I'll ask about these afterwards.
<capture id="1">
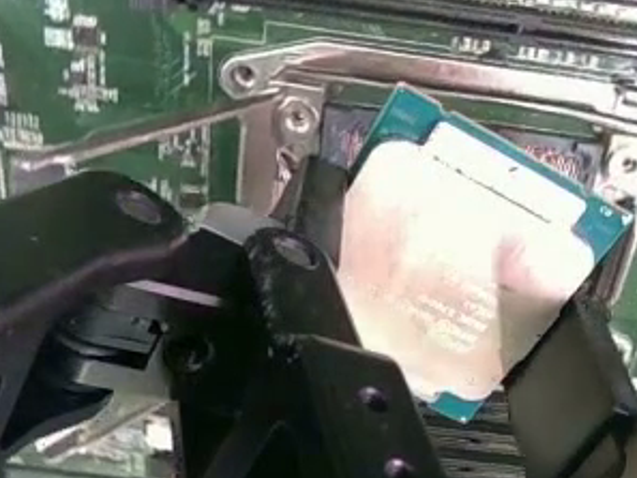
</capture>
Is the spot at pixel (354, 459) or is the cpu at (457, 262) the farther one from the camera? The cpu at (457, 262).
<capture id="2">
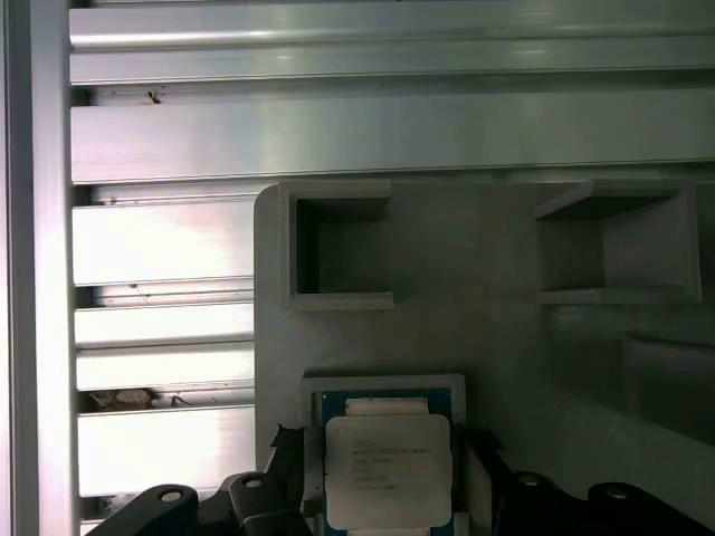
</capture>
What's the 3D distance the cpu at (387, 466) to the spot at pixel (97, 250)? 14 centimetres.
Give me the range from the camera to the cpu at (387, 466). 15 centimetres.
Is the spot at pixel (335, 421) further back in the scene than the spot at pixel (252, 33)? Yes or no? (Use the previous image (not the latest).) No.
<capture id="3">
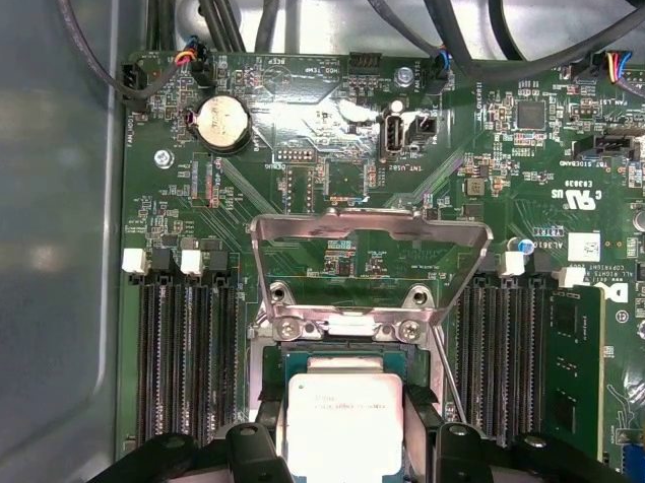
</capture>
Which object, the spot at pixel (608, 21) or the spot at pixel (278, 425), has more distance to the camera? The spot at pixel (608, 21).
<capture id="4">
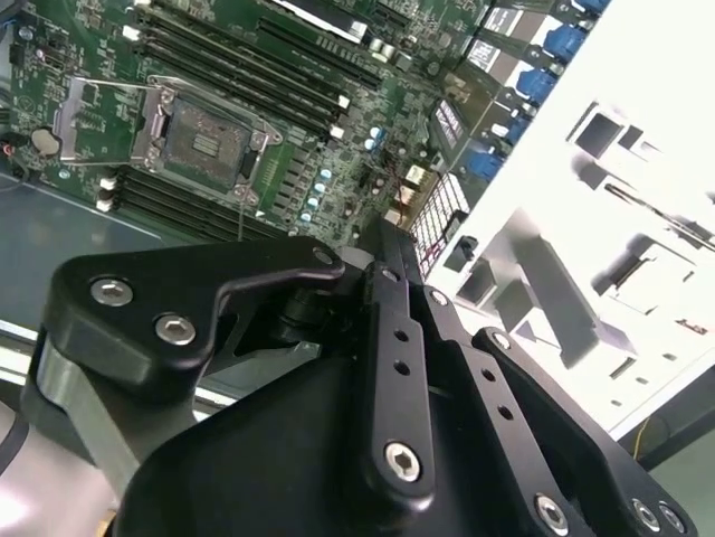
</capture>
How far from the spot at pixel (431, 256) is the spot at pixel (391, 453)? 18 centimetres.
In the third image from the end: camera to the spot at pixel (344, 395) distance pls 15 centimetres.
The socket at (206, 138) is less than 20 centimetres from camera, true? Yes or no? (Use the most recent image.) No.
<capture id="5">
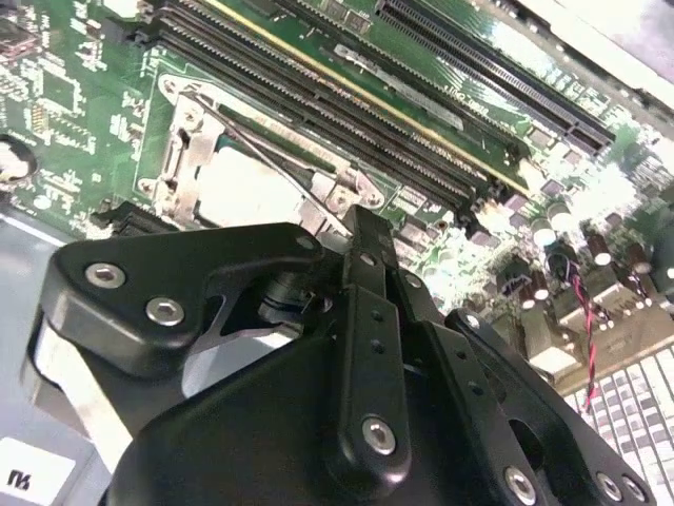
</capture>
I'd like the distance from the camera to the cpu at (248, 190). 18 centimetres.
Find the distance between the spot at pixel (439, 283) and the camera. 21 centimetres.
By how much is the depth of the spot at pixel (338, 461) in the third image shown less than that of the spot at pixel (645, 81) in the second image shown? 4 centimetres.
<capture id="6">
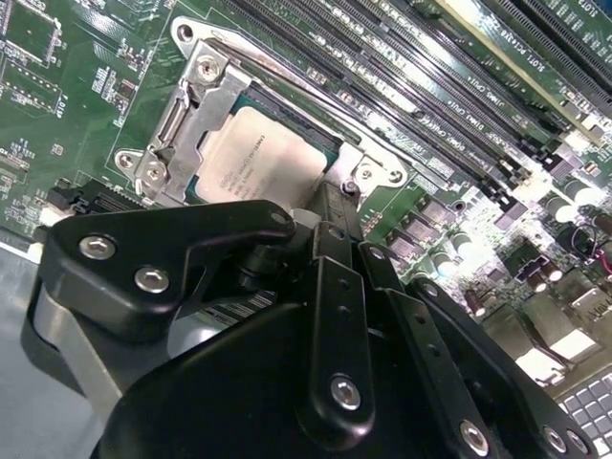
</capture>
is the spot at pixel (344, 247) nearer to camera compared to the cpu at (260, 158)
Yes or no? Yes.
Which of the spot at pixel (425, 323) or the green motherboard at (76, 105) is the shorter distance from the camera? The spot at pixel (425, 323).
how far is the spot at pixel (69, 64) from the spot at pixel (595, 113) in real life 20 centimetres.
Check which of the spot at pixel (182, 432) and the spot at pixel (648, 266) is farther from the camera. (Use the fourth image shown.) The spot at pixel (648, 266).
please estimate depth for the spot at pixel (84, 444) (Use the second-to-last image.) 18 centimetres.
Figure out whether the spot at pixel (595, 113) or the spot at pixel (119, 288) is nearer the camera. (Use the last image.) The spot at pixel (119, 288).
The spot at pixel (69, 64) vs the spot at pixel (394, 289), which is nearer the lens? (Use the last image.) The spot at pixel (394, 289).
